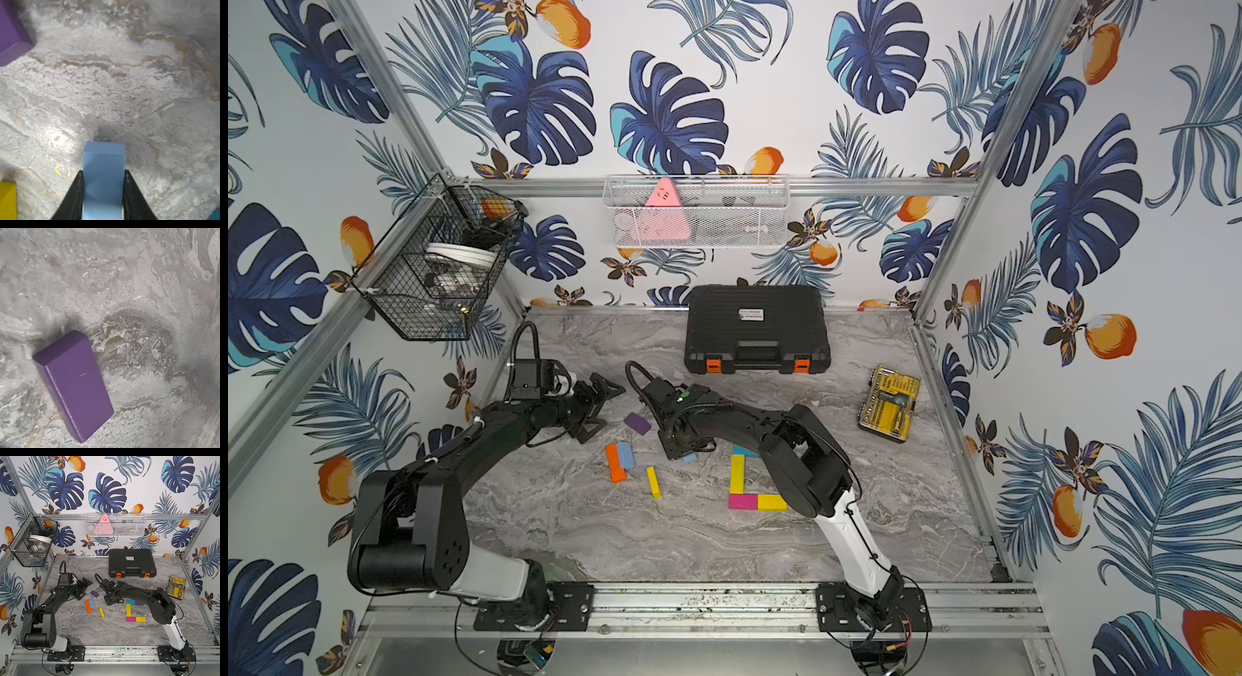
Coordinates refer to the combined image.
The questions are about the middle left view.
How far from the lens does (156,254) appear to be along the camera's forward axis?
210 mm

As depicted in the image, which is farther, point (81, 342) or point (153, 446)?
point (153, 446)

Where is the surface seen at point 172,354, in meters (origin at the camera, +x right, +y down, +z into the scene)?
(0.056, 0.014, 0.249)

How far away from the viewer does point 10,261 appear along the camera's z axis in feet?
0.492

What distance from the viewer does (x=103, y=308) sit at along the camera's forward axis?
0.191 meters

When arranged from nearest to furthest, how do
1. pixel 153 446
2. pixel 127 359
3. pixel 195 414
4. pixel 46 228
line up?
pixel 46 228 → pixel 127 359 → pixel 153 446 → pixel 195 414

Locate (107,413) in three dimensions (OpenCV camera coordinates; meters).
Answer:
(0.000, 0.047, 0.194)

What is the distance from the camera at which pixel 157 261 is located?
0.695 ft

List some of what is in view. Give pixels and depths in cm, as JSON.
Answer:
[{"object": "purple block", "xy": [75, 386], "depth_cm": 17.2}]

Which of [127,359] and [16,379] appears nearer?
[16,379]

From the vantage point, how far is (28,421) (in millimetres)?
176

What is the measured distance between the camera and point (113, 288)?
0.629ft

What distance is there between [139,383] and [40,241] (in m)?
0.123

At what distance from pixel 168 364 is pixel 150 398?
3.2 cm

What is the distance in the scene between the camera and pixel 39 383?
0.572 ft

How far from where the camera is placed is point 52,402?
18.3 centimetres

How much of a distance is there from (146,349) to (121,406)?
0.046m

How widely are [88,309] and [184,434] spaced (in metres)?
0.182
